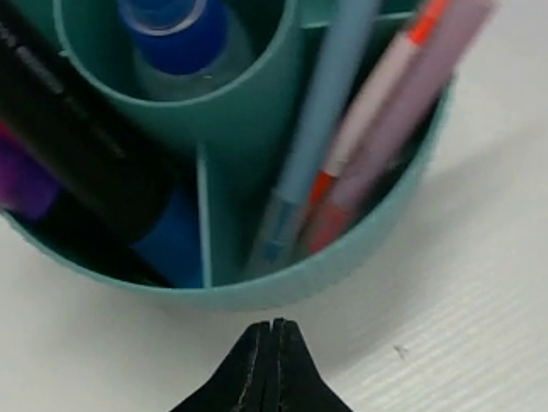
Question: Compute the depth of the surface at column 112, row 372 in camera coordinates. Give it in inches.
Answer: Roughly 10.5 in.

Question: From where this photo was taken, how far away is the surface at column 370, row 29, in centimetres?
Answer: Roughly 18.4 cm.

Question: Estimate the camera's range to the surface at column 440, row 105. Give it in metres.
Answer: Roughly 0.186 m.

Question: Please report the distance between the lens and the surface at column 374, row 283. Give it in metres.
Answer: Roughly 0.265 m.

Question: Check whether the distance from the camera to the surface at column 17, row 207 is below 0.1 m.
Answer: No.

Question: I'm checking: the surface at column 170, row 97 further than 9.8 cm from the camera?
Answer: Yes.

